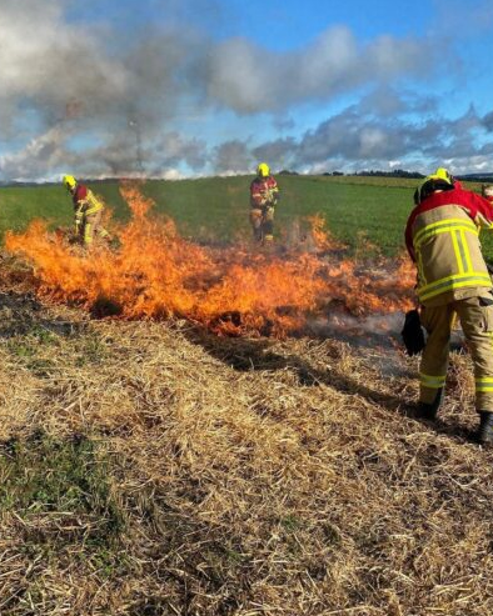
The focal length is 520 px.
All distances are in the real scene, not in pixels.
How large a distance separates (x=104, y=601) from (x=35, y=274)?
7.61 meters

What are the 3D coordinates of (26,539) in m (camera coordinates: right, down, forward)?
(-1.34, 1.41, 3.29)

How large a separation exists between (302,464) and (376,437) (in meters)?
0.84

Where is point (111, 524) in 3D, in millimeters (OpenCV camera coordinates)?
(-859, 1371, 3429)

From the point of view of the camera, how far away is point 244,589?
298 centimetres

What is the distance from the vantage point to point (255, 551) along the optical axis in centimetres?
326

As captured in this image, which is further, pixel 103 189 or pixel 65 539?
pixel 103 189

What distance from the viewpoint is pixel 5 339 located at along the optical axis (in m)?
6.21

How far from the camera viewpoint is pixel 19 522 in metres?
3.40

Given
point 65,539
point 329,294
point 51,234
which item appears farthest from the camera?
point 51,234

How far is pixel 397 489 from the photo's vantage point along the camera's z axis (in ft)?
13.2

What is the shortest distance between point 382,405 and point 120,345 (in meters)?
3.04

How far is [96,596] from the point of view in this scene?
2.89 metres

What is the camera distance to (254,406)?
5.10m

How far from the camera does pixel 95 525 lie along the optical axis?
134 inches

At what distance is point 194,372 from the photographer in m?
5.62

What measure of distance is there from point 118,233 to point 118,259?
20.5ft

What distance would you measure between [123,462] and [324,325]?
4.05 meters

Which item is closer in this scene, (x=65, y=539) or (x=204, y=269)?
(x=65, y=539)

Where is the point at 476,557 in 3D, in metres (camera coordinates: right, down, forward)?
(1.40, 1.52, 3.36)

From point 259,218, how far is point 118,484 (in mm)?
11847

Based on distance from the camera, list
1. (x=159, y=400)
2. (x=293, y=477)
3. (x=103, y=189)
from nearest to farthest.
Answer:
(x=293, y=477) → (x=159, y=400) → (x=103, y=189)

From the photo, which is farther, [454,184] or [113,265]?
[113,265]
